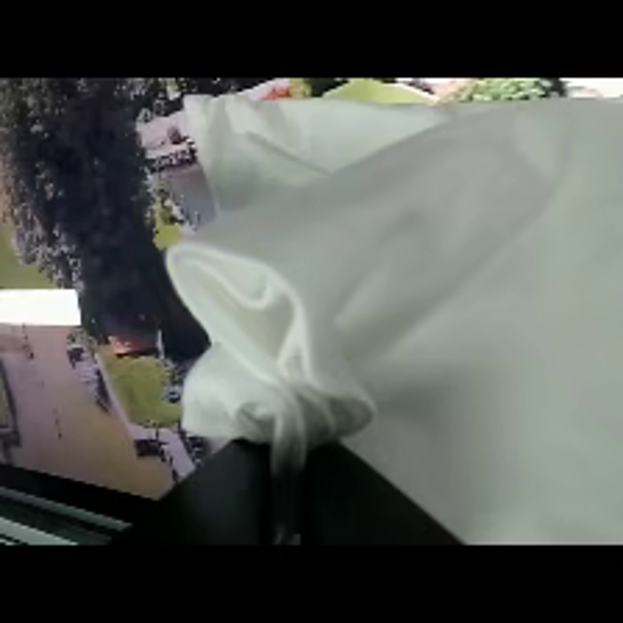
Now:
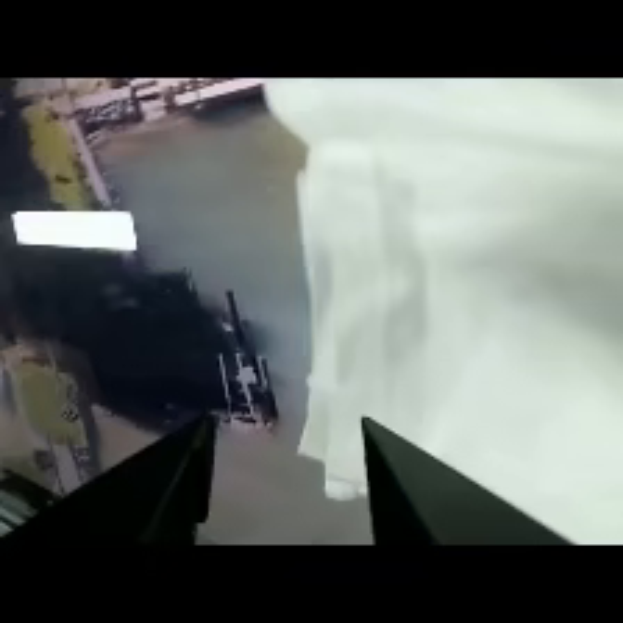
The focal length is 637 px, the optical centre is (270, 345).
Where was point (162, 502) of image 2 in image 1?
on the gripper
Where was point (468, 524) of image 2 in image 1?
on the gripper
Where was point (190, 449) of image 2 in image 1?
on the gripper
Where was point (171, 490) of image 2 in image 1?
on the gripper
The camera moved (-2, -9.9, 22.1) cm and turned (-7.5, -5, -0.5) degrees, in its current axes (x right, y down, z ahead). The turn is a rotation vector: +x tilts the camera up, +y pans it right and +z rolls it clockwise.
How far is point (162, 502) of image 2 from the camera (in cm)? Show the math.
Match in image 1: it moves with the camera, so can't triangulate
Depth ≈ 12.0 cm
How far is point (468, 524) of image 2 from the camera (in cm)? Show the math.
Match in image 1: it moves with the camera, so can't triangulate
Depth ≈ 10.6 cm
